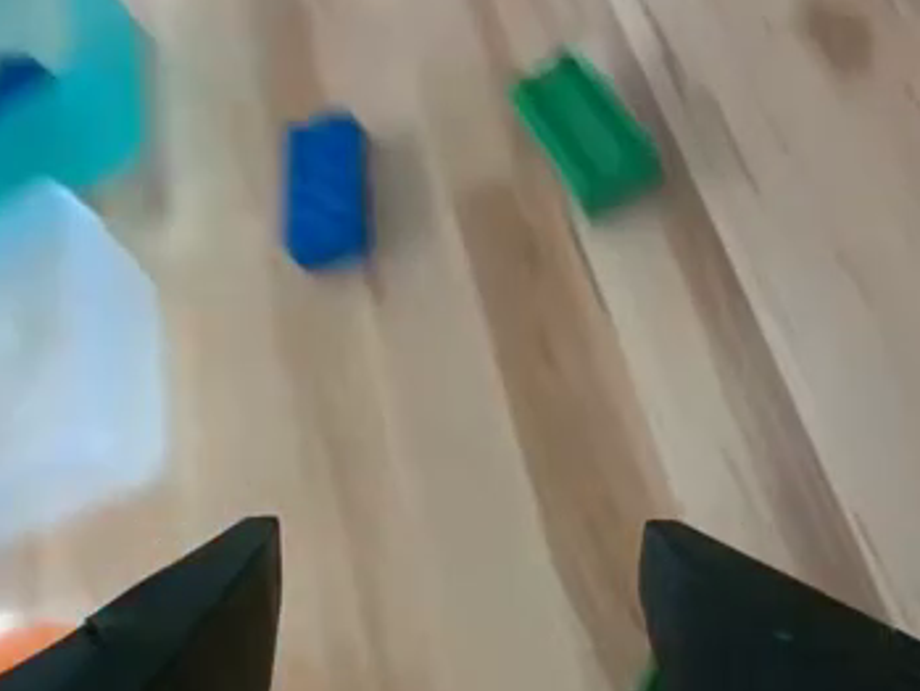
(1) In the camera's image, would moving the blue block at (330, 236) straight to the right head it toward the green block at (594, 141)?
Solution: yes
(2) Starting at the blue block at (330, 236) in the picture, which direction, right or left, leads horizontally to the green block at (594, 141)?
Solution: right
